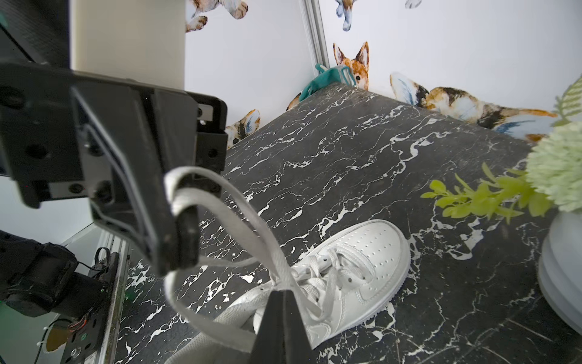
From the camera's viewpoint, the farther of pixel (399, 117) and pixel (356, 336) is pixel (399, 117).
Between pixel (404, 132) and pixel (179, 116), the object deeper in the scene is pixel (404, 132).
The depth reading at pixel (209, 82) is 589 mm.
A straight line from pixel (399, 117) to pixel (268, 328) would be 488 mm long.
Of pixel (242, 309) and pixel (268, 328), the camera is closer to pixel (268, 328).
